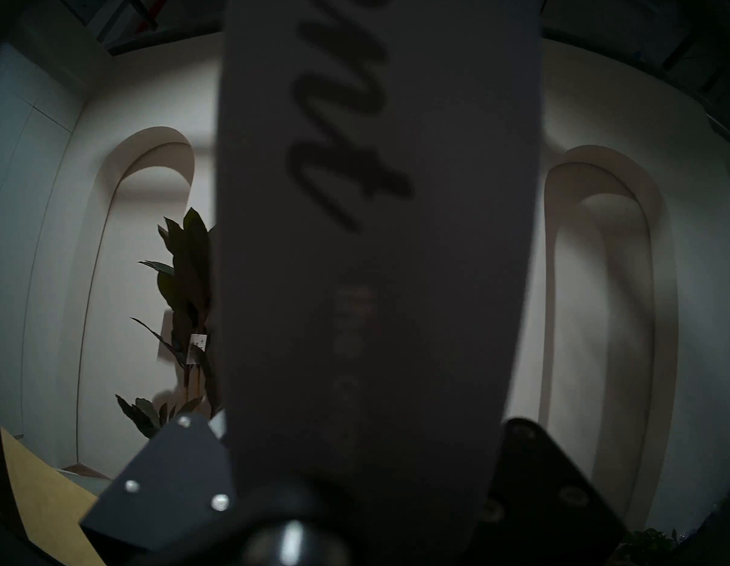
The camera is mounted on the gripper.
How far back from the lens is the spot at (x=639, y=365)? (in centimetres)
133.5 cm.
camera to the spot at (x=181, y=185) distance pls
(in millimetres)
1680 mm.
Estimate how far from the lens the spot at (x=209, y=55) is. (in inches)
64.7 in.
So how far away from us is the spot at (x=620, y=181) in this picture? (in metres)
1.520 m.
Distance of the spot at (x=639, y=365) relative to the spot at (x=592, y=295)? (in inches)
18.7 in.
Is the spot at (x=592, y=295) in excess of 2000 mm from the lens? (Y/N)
N.
